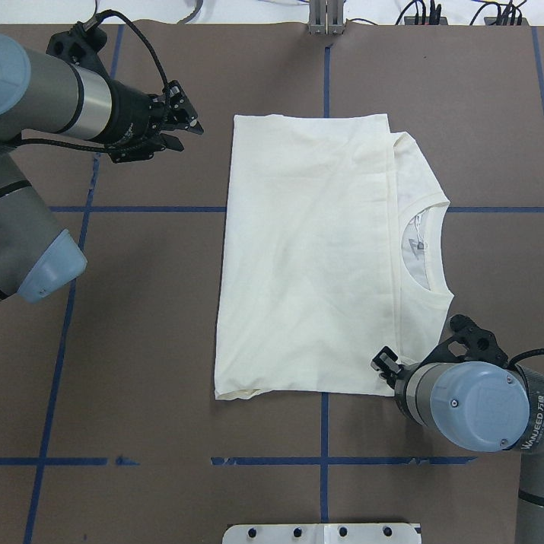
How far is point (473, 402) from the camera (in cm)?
45.6
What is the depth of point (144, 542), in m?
0.715
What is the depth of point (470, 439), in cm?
45.5
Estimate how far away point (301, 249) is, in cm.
86.3
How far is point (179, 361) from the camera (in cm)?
80.6
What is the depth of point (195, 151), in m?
0.936
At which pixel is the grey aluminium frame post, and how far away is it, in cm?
(326, 17), 99.4 cm
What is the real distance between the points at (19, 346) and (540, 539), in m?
0.760
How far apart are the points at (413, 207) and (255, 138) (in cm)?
30.0
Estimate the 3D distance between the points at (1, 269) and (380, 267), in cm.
51.9
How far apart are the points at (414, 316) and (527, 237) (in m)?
0.244
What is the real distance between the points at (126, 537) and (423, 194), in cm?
67.7
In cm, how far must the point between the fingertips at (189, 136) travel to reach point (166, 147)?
4.3
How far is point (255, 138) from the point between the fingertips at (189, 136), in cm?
18.3
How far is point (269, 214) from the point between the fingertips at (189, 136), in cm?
18.7
